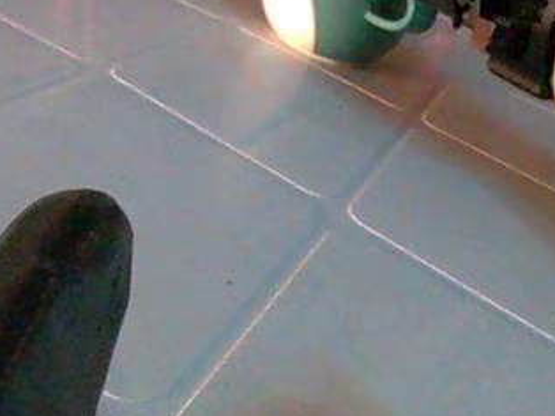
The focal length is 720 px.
Of pixel <432, 259> and pixel <440, 413>, nearest the camera position is pixel <440, 413>.
The z-distance from the camera to pixel <414, 273> is 208 millimetres.
The photo places pixel <407, 108> at a depth of 323 millimetres.
Pixel <22, 135> lies at roughly 215 millimetres from the camera.
Of pixel <232, 59> and pixel <29, 156>, the more distant from the viewpoint is pixel <232, 59>.
